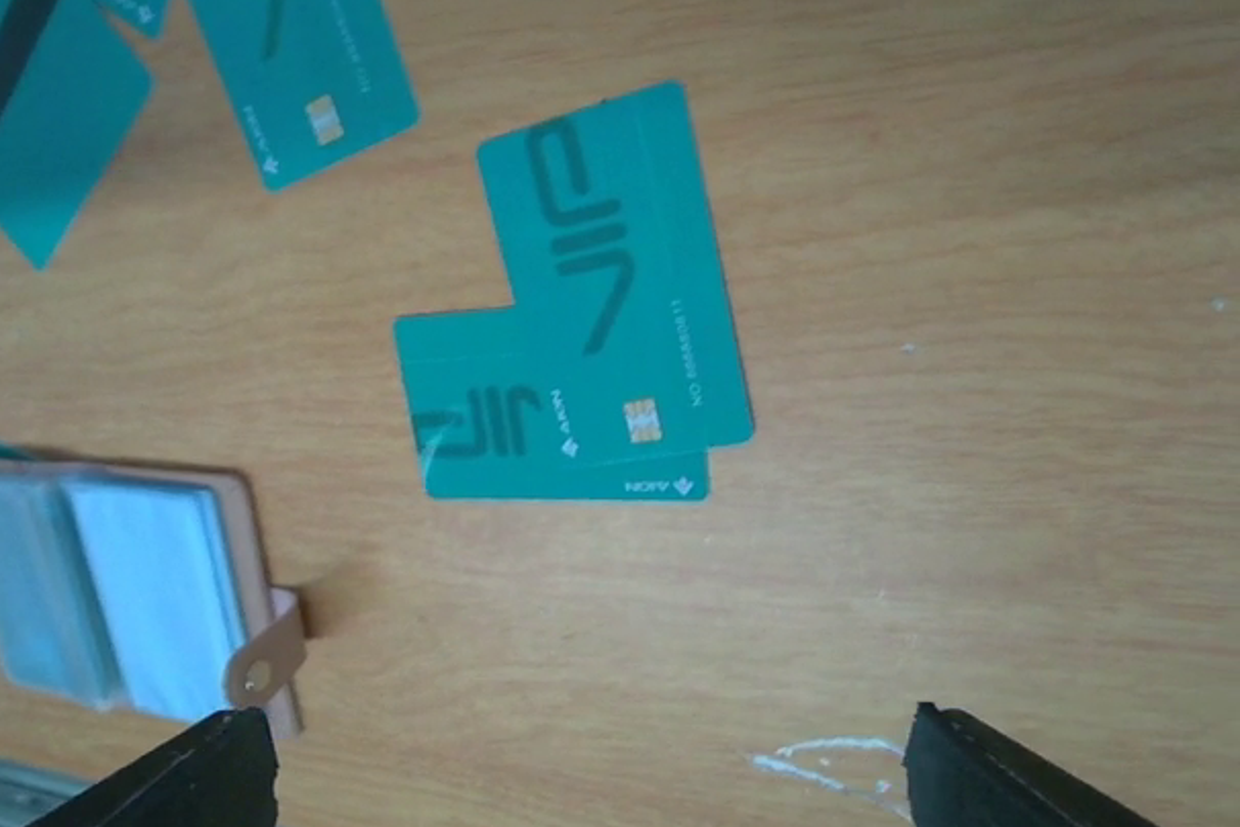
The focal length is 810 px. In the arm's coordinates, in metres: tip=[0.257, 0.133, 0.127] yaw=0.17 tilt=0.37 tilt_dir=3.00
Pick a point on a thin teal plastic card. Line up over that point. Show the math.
Thin teal plastic card: pixel (596, 187)
Where the gripper would land: (758, 455)
Offset right in the image: about -0.042 m
Offset up in the image: about 0.063 m
Image right, in the arm's axes = (cos(yaw), sin(yaw)) = (cos(0.17), sin(0.17)) = (0.986, 0.169)
Image up, in the arm's axes = (-sin(yaw), cos(yaw)) = (-0.169, 0.986)
Move = offset right * image right + offset up * image up = -0.042 * (0.986, 0.169) + 0.063 * (-0.169, 0.986) = (-0.052, 0.055) m
Target = tip + move = (0.257, 0.133) + (-0.052, 0.055) = (0.205, 0.188) m
Distance to move = sqrt((-0.052)^2 + 0.055^2) = 0.076 m
Lined up to begin with (within 0.02 m)? 0.076 >= 0.02, so no
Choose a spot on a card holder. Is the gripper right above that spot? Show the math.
Card holder: pixel (27, 559)
Where the gripper would land: (758, 455)
Offset right in the image: about -0.263 m
Offset up in the image: about -0.067 m
Image right, in the arm's axes = (cos(yaw), sin(yaw)) = (cos(0.17), sin(0.17)) = (0.986, 0.169)
Image up, in the arm's axes = (-sin(yaw), cos(yaw)) = (-0.169, 0.986)
Move = offset right * image right + offset up * image up = -0.263 * (0.986, 0.169) + (-0.067) * (-0.169, 0.986) = (-0.248, -0.111) m
Target = tip + move = (0.257, 0.133) + (-0.248, -0.111) = (0.009, 0.022) m
Distance to move = sqrt((-0.248)^2 + (-0.111)^2) = 0.272 m
Lined up (within 0.02 m)? 0.272 >= 0.02, so no
